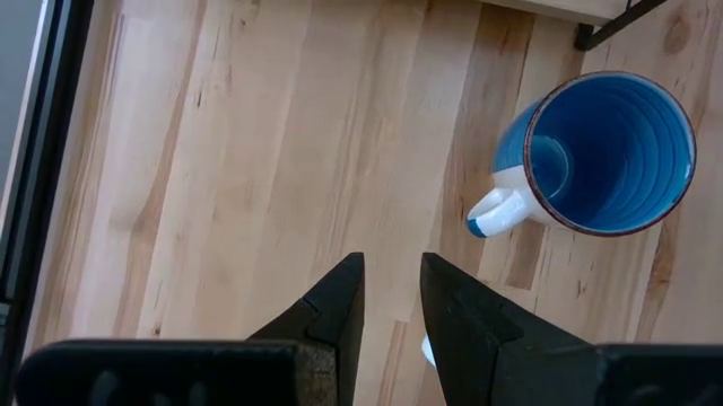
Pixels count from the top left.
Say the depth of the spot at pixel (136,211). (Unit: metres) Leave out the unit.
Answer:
0.306
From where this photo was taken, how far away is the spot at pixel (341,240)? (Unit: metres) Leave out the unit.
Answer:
0.298
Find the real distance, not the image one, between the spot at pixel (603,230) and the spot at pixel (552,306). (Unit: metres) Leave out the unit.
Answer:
0.124
